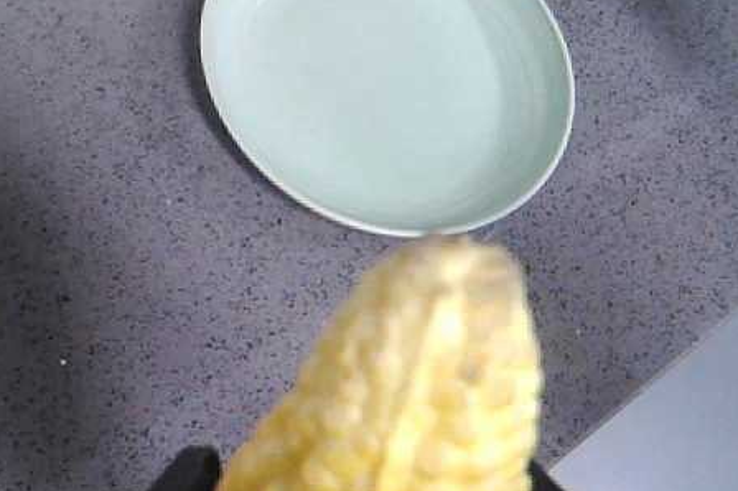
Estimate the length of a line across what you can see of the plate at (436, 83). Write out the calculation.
Actual size ≈ 19.4 cm
Endpoints: (208, 83), (572, 83)
Size in pixels = 572 - 208 = 364 px
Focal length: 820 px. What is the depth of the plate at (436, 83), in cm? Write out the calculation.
Distance from the camera = focal length × actual size / size in pixels = 820 × 19.4 / 364 = 43.7 cm
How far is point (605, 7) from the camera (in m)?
0.50
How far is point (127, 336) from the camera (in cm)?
36.7
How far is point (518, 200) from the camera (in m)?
0.41
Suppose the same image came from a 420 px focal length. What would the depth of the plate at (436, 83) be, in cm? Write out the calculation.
Distance from the camera = focal length × actual size / size in pixels = 420 × 19.4 / 364 = 22.4 cm
